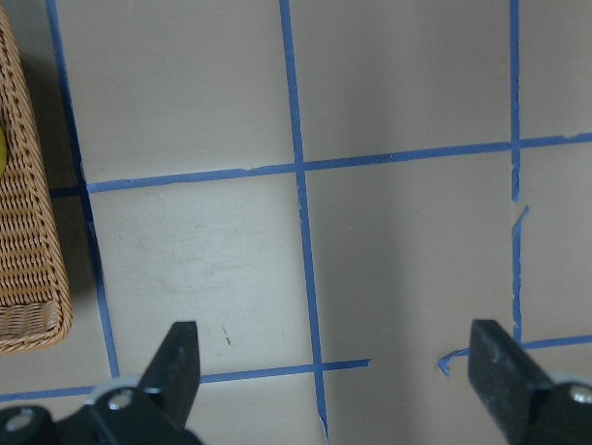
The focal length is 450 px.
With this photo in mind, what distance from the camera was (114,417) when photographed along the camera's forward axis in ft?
0.308

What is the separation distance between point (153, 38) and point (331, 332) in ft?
1.217

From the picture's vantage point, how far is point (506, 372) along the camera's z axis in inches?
4.63

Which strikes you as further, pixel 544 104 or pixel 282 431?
pixel 282 431

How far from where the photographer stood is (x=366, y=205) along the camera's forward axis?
0.498m

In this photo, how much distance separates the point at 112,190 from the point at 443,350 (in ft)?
1.361

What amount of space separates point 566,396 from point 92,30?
1.670 ft

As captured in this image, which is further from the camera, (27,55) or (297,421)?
(297,421)

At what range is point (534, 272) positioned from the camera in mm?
513

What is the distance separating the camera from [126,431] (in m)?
0.088

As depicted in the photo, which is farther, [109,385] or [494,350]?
[109,385]

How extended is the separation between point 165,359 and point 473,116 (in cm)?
45.2

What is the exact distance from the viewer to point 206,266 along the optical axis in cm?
50.8

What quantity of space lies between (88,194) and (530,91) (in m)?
0.487

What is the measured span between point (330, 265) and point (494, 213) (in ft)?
0.625

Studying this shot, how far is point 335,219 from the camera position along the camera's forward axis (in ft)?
1.640

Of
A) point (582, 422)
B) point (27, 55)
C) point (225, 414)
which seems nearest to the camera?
point (582, 422)

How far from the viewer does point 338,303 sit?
1.695 ft

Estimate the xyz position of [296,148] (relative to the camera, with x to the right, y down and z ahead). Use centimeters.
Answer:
(0.1, -7.9, 48.6)

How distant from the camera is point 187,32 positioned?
465 mm

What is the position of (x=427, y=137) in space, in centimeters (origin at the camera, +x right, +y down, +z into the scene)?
(14.2, -9.2, 48.6)

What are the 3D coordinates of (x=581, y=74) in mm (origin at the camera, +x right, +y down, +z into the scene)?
(305, -158, 477)

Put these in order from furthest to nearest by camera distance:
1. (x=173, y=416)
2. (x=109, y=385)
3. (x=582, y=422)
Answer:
(x=109, y=385)
(x=173, y=416)
(x=582, y=422)
